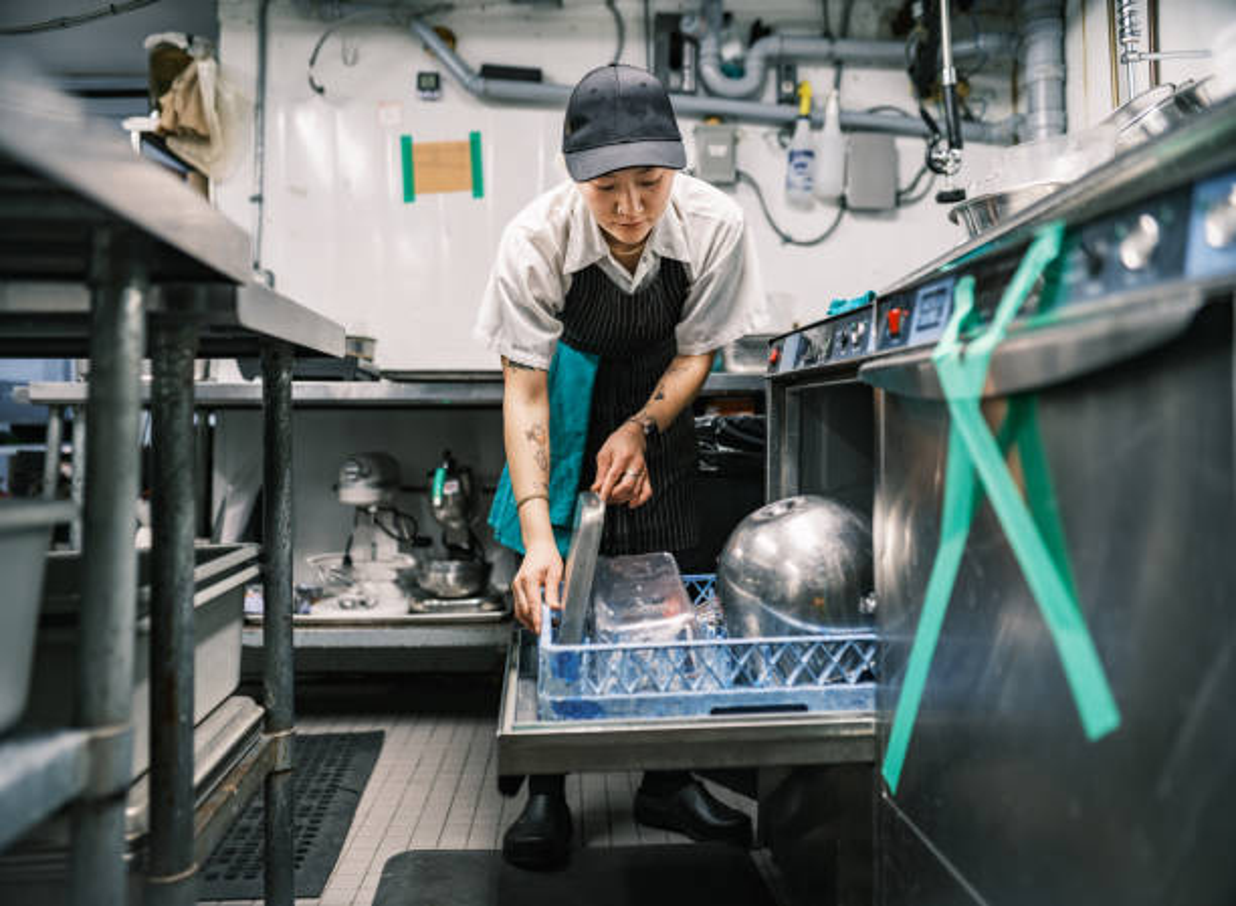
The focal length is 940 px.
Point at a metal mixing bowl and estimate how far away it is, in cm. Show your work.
Position in the image: (796, 570)
Edge pixels: (722, 602), (869, 537)
Apparent size = √((869 − 722)² + (602 − 537)²) = 161 px
Real size ≈ 26.9 cm
Depth = focal length × real size ÷ apparent size = 940 × 26.9 ÷ 161 = 157.1 cm
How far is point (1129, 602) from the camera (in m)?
0.961
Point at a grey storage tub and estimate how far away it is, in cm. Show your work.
Position in the image: (207, 638)
Edge pixels: (35, 674), (243, 606)
Apparent size = √((243 − 35)² + (674 − 606)²) = 219 px
Real size ≈ 33.9 cm
Depth = focal length × real size ÷ apparent size = 940 × 33.9 ÷ 219 = 145.5 cm
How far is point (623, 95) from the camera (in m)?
1.868
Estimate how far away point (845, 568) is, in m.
1.541
